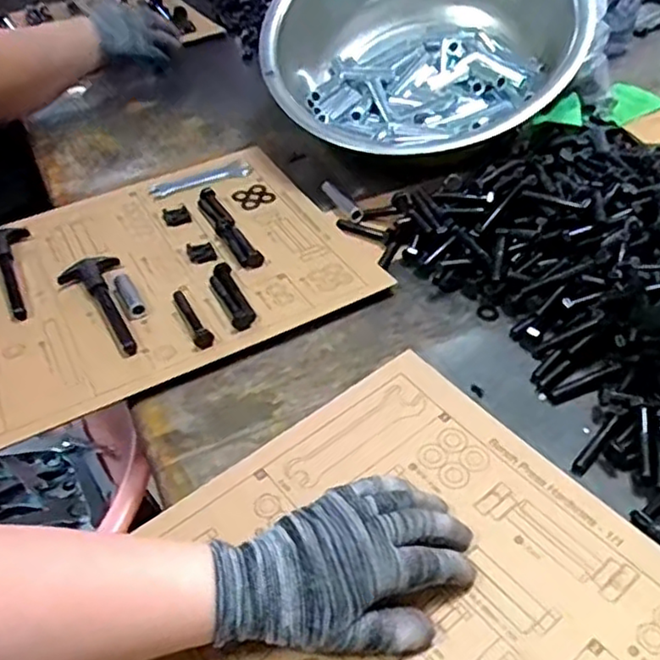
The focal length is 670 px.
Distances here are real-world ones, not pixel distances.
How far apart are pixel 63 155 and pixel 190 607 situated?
0.636 m

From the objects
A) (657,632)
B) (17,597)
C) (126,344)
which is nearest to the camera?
(17,597)

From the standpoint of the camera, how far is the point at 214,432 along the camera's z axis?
0.508 m

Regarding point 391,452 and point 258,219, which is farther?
point 258,219

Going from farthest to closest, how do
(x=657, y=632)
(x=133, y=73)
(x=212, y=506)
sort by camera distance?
(x=133, y=73) > (x=212, y=506) > (x=657, y=632)

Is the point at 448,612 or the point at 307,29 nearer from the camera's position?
the point at 448,612

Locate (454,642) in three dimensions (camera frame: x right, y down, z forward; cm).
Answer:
(7.0, 17.6, 37.6)

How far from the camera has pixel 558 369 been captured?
538 mm

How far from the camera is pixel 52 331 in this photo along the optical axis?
1.902ft

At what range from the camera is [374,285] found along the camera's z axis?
0.609m

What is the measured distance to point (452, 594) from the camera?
39.5 cm

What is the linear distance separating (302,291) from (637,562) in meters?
0.343

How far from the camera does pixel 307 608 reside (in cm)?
35.1

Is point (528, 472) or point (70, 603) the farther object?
point (528, 472)

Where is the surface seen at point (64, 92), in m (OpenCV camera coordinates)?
(-0.375, -0.335, 0.946)

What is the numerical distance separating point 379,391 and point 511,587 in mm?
167

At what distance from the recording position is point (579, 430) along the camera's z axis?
19.93 inches

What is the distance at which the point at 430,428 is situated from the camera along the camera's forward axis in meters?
0.483

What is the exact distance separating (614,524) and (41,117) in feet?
2.827

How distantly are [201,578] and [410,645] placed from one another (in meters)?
0.120

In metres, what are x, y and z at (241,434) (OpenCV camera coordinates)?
(-0.068, 0.079, 0.508)

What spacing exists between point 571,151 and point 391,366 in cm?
31.7

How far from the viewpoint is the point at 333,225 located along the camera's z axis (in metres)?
0.695
